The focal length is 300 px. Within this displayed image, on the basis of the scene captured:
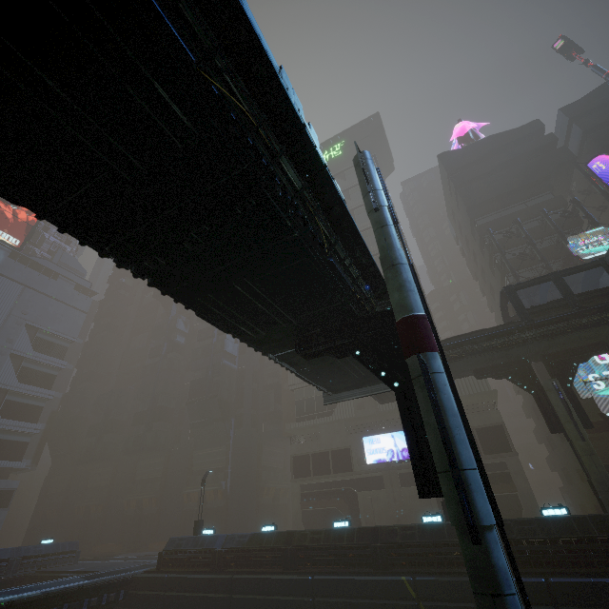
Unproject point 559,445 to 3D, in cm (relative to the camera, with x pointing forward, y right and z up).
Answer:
(2761, 2317, -1281)

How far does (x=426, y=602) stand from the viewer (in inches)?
605

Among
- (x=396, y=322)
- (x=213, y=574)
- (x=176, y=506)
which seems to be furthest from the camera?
(x=176, y=506)

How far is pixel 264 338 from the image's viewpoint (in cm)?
1057

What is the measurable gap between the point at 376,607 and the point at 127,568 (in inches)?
881

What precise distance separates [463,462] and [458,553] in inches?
595

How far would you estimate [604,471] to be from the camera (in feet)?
54.5

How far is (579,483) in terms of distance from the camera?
2558 cm

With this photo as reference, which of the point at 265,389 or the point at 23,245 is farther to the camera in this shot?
the point at 23,245

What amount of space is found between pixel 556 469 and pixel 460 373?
21.3 m

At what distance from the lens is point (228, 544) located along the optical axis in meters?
22.1

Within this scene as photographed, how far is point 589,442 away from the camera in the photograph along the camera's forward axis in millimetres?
17453

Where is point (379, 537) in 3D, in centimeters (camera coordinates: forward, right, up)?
(1841, 452, -1406)

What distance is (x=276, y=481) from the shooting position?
141 feet

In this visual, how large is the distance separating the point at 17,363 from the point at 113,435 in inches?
859

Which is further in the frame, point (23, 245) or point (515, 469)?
point (23, 245)

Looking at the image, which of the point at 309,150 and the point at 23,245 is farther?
the point at 23,245

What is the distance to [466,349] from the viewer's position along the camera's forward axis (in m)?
20.8

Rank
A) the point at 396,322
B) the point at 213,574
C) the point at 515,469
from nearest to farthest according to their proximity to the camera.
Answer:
the point at 396,322 < the point at 213,574 < the point at 515,469

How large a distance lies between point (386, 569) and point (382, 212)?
63.3ft

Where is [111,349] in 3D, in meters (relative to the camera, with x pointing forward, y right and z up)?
(69.44, -43.94, -10.31)

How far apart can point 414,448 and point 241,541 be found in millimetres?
21066

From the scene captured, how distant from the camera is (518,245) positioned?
33906 millimetres
